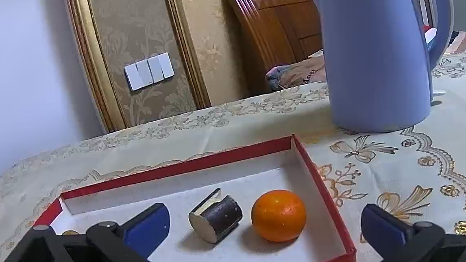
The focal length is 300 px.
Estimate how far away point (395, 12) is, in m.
0.328
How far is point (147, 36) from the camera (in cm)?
98.4
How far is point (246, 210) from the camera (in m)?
0.281
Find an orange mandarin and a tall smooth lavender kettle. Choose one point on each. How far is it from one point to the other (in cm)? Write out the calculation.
Orange mandarin: at (279, 215), depth ≈ 22.2 cm
Tall smooth lavender kettle: at (375, 46), depth ≈ 34.1 cm
Difference across the image ≈ 20.9 cm
Depth difference = 34.1 − 22.2 = 11.9 cm
Straight-line distance = √(difference across the image² + depth difference²) = √(20.9² + 11.9²) = 24.1 cm
